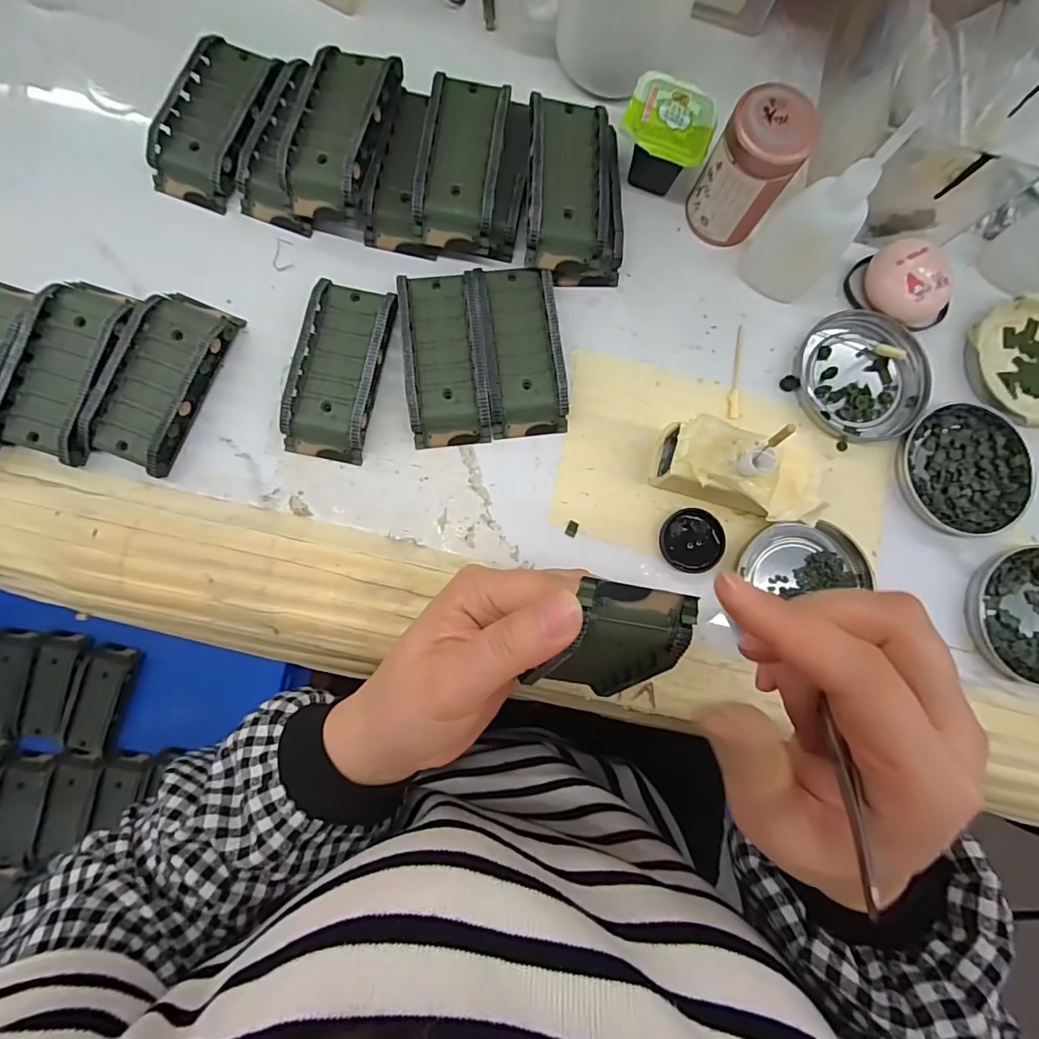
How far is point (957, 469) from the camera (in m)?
0.293
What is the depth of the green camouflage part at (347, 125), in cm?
28.3
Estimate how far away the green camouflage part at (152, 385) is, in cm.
26.9
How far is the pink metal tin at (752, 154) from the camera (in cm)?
28.2
